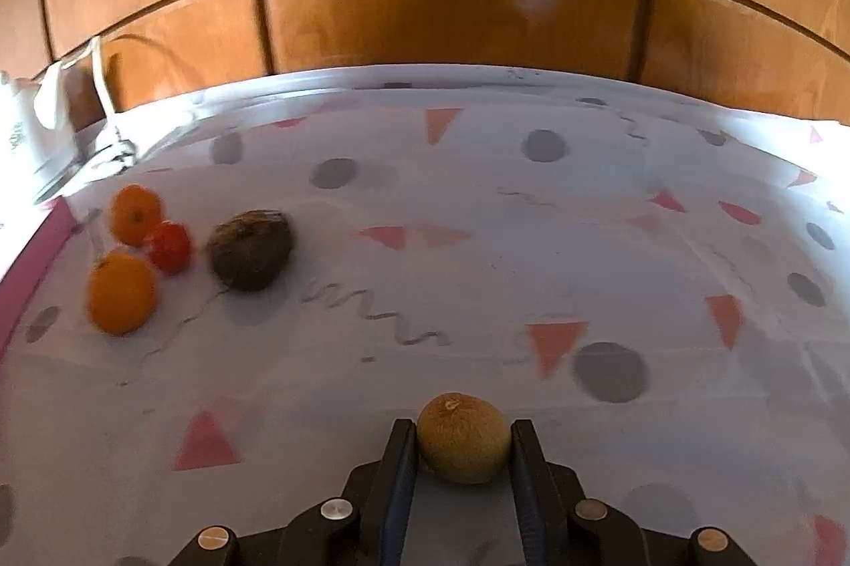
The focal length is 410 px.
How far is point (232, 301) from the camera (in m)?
0.169
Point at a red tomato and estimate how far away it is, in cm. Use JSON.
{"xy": [168, 245], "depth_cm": 17.1}
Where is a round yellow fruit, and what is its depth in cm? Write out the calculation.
Position in the image: (465, 438)
Edges: (452, 481), (473, 396)
Size in pixels = √((473 - 452)² + (481 - 396)²) = 88 px
Physical size ≈ 2.5 cm
Depth = focal length × physical size / size in pixels = 410 × 2.5 / 88 = 11.6 cm
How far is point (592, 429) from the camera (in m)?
0.131
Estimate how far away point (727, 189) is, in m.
0.250
